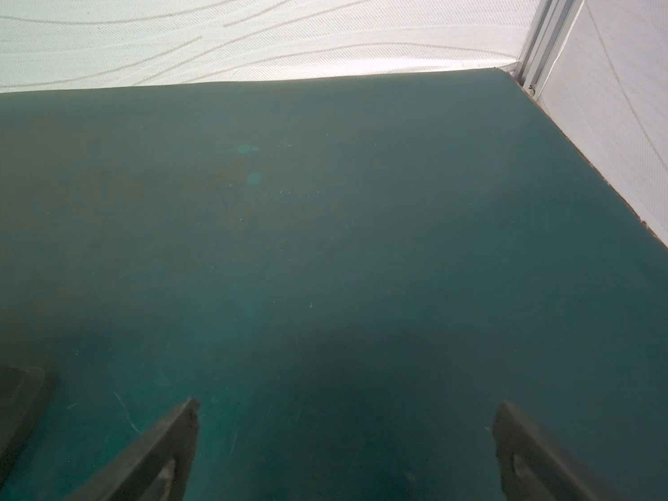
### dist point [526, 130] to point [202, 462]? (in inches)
14.1 in.

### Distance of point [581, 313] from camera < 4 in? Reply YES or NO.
NO.

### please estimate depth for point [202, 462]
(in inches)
5.7 in.

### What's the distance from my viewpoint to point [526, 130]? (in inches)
11.5 in.

